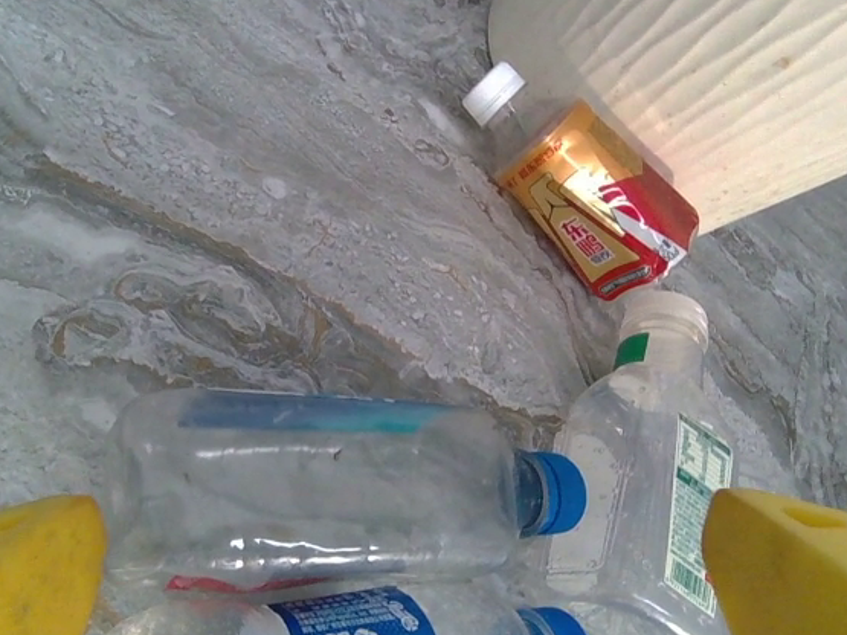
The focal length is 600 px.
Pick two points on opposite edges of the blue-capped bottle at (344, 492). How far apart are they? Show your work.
Real size ≈ 5.0 cm
Opposite edges: (340, 577), (350, 399)
Apparent size = √((350 − 340)² + (577 − 399)²) = 178 px
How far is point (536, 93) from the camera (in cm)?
33.5
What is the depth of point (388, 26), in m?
0.33
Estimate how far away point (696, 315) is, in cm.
29.2
